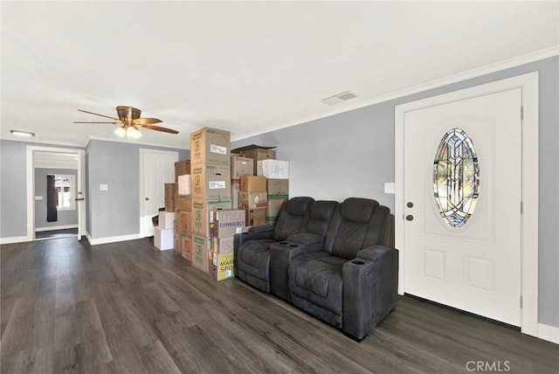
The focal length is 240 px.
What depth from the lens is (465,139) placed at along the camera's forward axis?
2.29m

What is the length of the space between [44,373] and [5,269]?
316 cm

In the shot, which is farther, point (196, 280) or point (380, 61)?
point (196, 280)

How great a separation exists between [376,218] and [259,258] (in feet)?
4.61

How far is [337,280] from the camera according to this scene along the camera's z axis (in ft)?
6.59

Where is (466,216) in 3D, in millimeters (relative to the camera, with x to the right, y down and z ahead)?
(1832, 286, 2299)

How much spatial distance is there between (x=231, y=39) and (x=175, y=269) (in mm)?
3176

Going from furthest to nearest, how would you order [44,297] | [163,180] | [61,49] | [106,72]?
[163,180] > [44,297] > [106,72] > [61,49]

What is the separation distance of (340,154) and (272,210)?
4.48 ft

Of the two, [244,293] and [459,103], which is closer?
[459,103]

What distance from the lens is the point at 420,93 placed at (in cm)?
255

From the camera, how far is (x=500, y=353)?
174 cm

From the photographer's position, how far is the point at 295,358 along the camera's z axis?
1.70 metres

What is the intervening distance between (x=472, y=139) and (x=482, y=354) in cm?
180

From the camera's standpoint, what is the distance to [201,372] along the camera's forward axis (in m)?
1.58

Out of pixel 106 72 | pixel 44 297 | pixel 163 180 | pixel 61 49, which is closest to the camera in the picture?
pixel 61 49

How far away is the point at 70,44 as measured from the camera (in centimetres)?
172

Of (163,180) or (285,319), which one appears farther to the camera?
(163,180)

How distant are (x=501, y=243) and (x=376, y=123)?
5.61 feet

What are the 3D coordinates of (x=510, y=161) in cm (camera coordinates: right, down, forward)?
(201, -22, 205)

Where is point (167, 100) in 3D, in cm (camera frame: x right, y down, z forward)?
(-137, -105, 287)

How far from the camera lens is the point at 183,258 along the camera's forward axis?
4.09 metres

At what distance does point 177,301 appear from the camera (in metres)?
2.54
